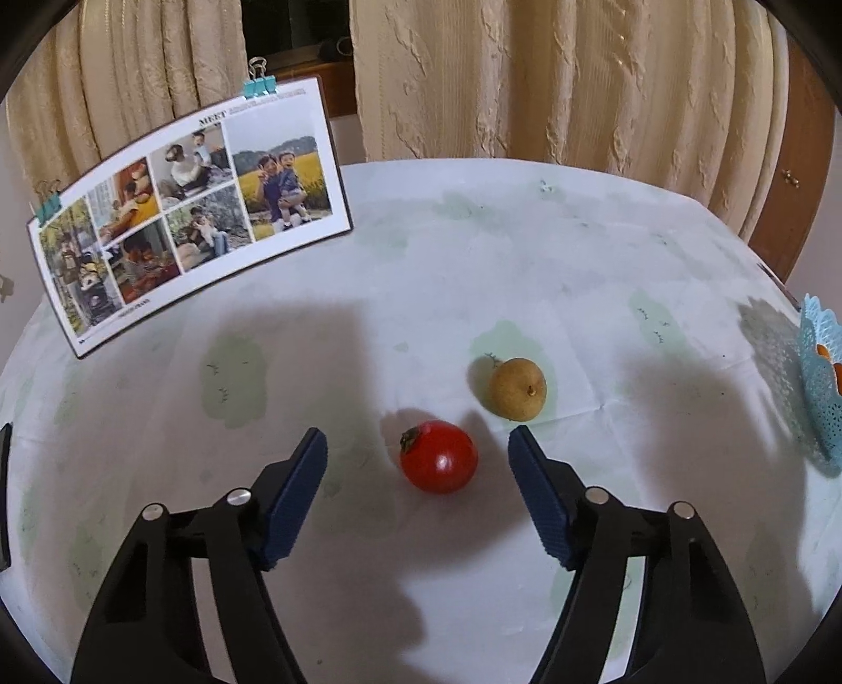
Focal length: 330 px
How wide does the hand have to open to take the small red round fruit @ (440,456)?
Approx. 27 millimeters
